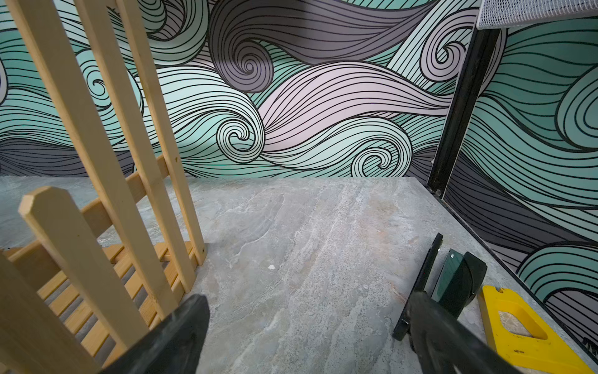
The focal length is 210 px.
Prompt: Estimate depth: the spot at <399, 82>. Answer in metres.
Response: 0.433

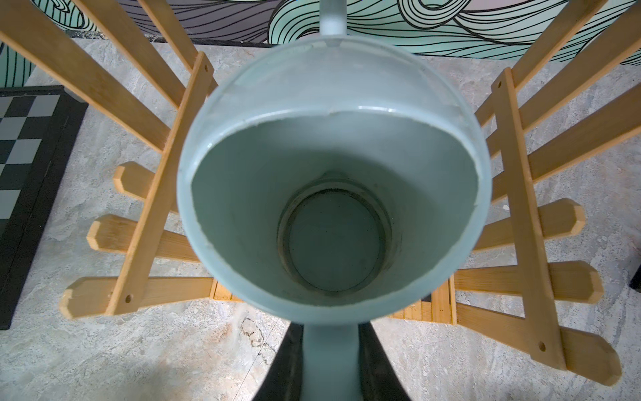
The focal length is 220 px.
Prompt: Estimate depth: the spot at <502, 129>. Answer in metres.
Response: 0.194

